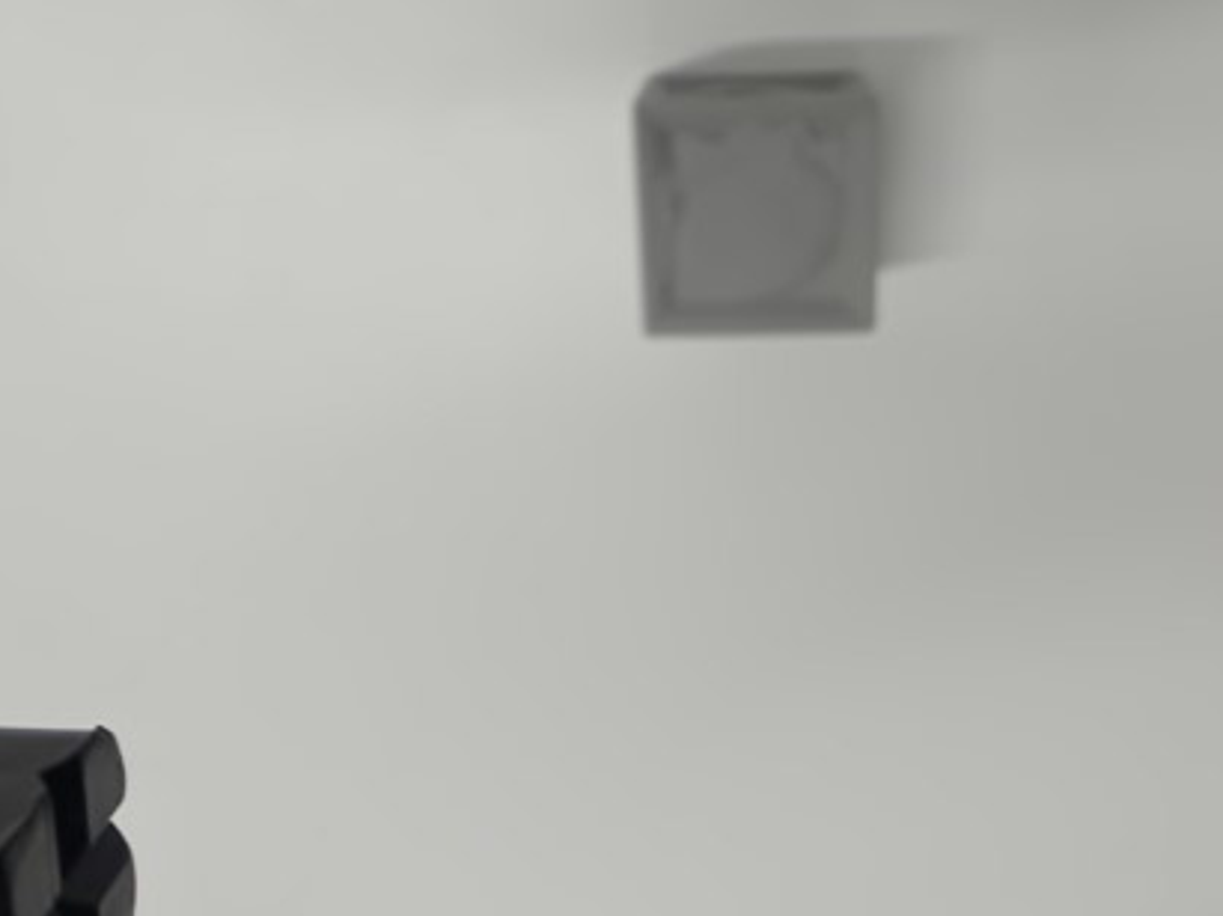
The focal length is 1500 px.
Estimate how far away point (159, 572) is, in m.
0.42
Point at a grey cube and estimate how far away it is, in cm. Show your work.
Position in the image: (754, 159)
Endpoints: (641, 202), (876, 202)
Size in pixels = 876 - 641 = 235 px
Real size ≈ 5.3 cm
Depth = focal length × real size / size in pixels = 1500 × 5.3 / 235 = 33.8 cm
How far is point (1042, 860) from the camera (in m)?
0.45
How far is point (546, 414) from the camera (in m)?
0.41
